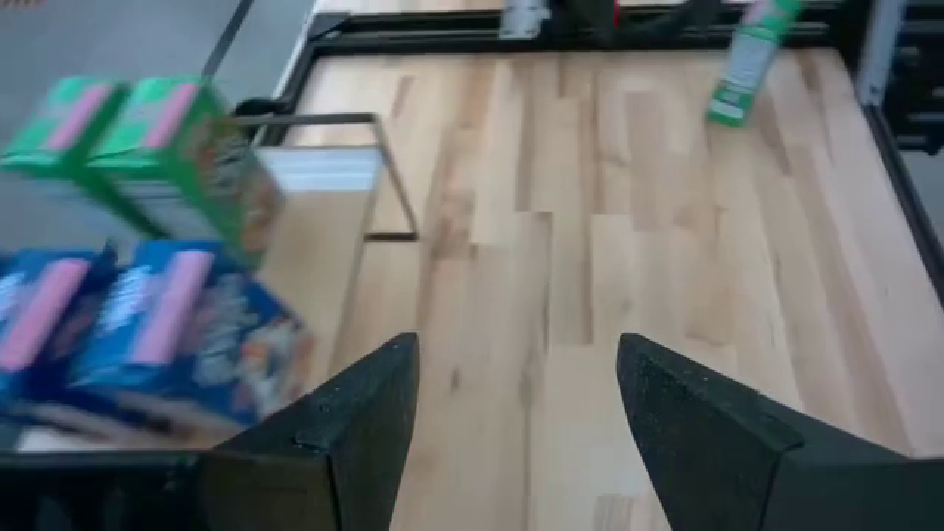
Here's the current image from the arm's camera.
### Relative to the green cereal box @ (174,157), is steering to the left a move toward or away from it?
toward

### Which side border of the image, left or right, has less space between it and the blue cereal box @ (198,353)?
left

